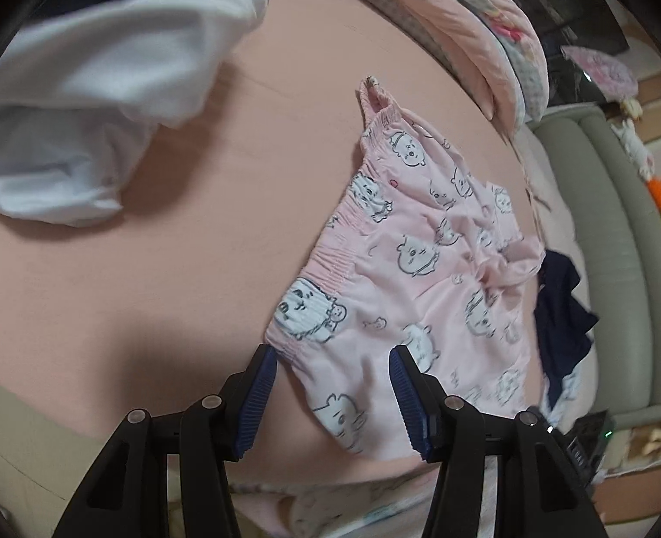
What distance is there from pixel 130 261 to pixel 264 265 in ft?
0.229

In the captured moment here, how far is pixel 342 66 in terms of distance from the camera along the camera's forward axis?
0.773 feet

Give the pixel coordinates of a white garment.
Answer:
[87,113]

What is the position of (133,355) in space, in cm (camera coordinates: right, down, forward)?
(-8.8, 3.7, 9.0)

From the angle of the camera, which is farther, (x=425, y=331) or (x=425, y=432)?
(x=425, y=331)

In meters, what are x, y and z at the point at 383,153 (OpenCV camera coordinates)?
(0.044, -0.097, 0.204)

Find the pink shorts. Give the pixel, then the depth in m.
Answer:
(422,279), 0.188 m

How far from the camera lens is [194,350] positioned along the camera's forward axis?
0.349ft

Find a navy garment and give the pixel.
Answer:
(561, 318)

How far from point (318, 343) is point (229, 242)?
69 millimetres

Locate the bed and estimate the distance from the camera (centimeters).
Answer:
[170, 262], 11.0 centimeters

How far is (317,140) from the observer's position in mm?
181

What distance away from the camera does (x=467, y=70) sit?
50.8 centimetres

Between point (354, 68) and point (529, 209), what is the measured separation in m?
0.601

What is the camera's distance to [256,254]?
13.6cm

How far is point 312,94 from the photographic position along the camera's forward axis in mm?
194

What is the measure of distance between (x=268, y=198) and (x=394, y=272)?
0.092 m

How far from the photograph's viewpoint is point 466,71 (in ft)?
1.681

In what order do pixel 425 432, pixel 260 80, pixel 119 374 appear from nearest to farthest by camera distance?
pixel 425 432
pixel 119 374
pixel 260 80

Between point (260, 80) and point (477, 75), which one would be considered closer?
point (260, 80)

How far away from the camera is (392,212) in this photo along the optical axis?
188 mm
